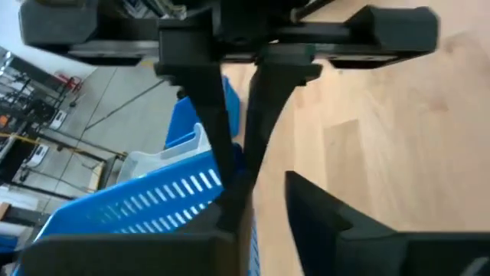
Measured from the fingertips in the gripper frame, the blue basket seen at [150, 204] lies 82 millimeters to the left, 52 millimeters down and 59 millimeters forward.
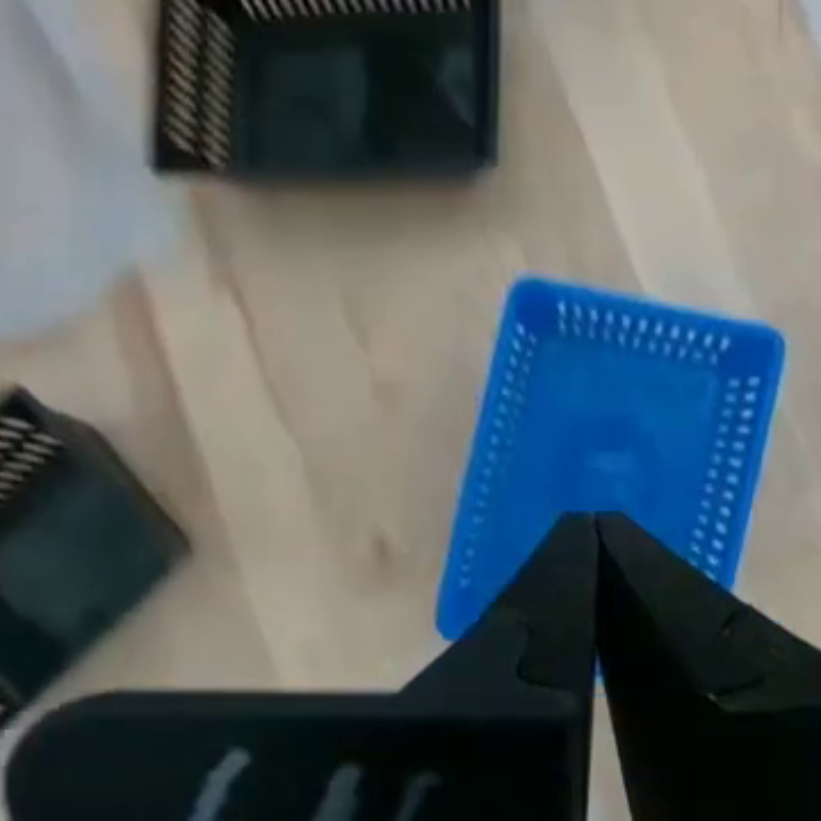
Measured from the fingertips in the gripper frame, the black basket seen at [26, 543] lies 260 millimeters to the left, 136 millimeters down and 229 millimeters forward.
